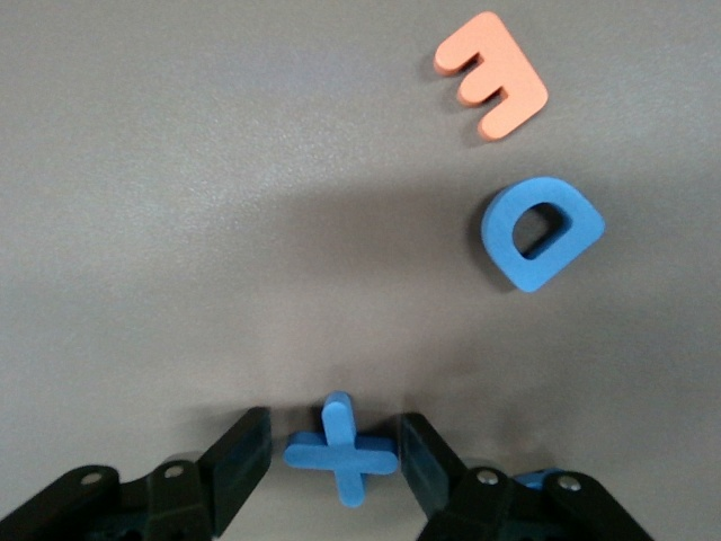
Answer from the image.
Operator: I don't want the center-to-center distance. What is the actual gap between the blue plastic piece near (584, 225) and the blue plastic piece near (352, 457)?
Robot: 6.3 cm.
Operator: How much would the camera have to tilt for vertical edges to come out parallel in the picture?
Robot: 81°.
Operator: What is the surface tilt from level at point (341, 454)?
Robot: 1°.
